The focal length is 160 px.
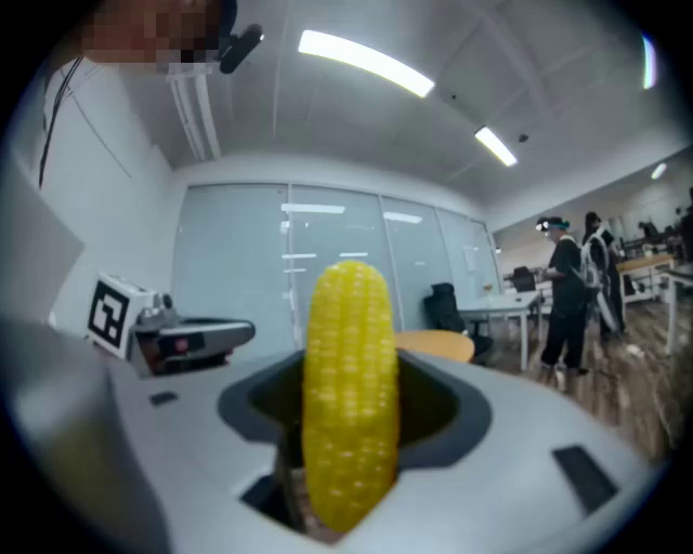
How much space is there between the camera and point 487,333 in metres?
2.318

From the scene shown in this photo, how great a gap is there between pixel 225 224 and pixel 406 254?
197.6 centimetres

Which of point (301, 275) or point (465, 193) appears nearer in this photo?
point (301, 275)

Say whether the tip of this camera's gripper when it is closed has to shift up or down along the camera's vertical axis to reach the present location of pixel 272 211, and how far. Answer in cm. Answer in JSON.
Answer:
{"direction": "up", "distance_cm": 64.8}

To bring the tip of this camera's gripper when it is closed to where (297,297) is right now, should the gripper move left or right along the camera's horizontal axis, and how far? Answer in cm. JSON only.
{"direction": "left", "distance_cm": 45.7}

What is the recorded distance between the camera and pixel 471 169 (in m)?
2.760

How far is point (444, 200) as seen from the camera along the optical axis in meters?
2.565

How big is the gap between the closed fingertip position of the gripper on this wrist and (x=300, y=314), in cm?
137.2

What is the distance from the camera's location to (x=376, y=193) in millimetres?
1928

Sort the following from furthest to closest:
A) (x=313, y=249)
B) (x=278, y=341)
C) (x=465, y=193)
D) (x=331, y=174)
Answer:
(x=465, y=193), (x=331, y=174), (x=313, y=249), (x=278, y=341)

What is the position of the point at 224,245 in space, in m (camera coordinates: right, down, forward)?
(-1.113, -0.245, 1.233)

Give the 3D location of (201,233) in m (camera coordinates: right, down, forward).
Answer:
(-1.345, -0.359, 1.161)

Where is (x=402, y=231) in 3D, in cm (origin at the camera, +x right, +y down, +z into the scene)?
(66.7, -52.9, 198.5)

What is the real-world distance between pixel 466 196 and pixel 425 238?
2.160 metres

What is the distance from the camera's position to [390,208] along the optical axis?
1.989 meters

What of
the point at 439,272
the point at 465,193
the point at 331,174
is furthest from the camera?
the point at 465,193

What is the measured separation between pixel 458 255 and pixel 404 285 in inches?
53.55

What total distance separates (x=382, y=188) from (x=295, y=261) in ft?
4.974

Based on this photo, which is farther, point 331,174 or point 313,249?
point 331,174

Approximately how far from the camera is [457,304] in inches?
85.85

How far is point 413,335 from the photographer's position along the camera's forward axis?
52.47 inches

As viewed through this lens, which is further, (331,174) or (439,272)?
(439,272)

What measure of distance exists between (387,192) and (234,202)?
182.9cm

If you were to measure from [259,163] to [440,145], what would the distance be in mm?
3016

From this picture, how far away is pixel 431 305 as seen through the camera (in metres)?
1.816

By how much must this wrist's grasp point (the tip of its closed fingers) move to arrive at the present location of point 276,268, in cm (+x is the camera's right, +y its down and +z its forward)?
(-64.3, -8.6, 126.9)

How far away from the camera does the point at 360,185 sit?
190.1 centimetres
